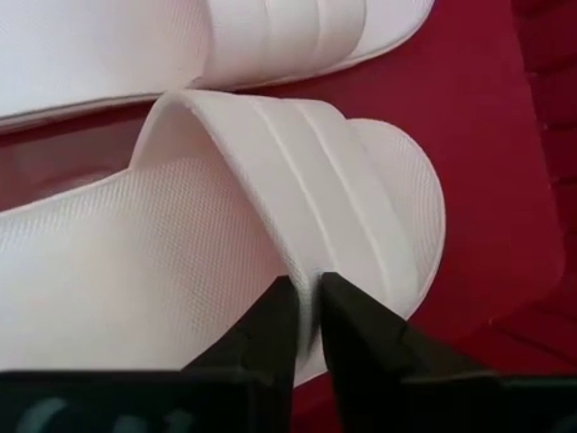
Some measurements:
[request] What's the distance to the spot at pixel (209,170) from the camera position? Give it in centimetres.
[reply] roughly 16.2 centimetres
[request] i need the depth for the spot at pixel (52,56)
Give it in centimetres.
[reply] roughly 15.2 centimetres
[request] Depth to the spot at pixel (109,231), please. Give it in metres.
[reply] roughly 0.161 metres
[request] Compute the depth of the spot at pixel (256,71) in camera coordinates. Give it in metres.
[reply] roughly 0.166 metres
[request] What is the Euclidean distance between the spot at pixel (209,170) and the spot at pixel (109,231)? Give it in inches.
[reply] roughly 1.9 inches
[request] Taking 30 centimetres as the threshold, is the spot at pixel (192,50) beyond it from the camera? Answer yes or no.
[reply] no
